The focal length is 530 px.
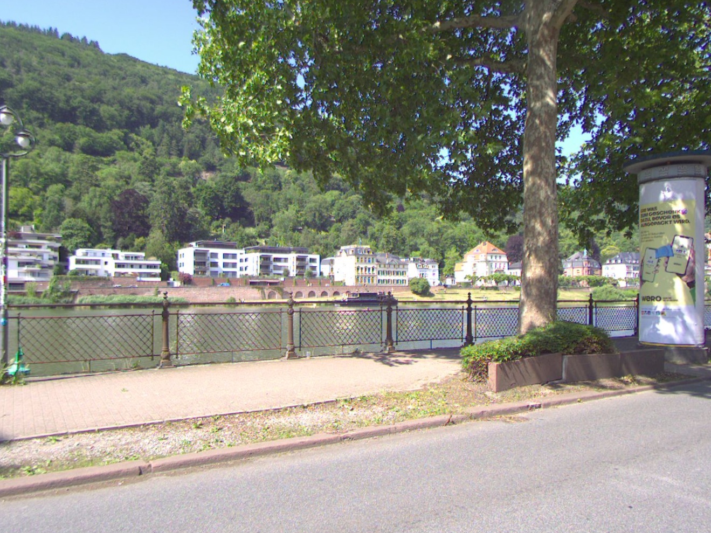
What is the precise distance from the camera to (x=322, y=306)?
1099 cm

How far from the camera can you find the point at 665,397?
796cm

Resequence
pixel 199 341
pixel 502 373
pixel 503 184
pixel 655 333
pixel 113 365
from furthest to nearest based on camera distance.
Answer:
pixel 503 184, pixel 655 333, pixel 199 341, pixel 113 365, pixel 502 373

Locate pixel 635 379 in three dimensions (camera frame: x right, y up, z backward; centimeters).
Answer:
(468, -183, -927)

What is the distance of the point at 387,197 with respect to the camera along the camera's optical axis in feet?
35.3

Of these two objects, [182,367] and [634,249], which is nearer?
[182,367]

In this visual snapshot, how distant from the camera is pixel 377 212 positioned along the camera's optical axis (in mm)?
10843

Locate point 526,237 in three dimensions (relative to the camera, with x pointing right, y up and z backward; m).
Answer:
(3.04, 0.49, -9.80)

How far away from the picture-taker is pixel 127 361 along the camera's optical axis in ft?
29.1

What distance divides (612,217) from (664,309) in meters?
9.96

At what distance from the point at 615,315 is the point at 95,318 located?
599 inches

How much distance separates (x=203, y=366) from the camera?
8763 millimetres

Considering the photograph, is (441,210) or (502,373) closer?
(502,373)

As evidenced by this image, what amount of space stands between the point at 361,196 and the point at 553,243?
378cm

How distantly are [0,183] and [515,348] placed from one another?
26.2 ft

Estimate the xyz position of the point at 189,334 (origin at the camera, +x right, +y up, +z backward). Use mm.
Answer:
(-3003, -1186, -9343)

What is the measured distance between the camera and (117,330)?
866 cm

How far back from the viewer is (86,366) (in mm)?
8489

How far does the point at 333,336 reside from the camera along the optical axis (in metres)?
11.2

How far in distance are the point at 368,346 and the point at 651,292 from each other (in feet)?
20.3

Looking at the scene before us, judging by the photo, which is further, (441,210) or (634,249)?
(441,210)

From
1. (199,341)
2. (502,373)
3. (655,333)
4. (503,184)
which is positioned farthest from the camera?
(503,184)

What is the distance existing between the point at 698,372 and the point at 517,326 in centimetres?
345
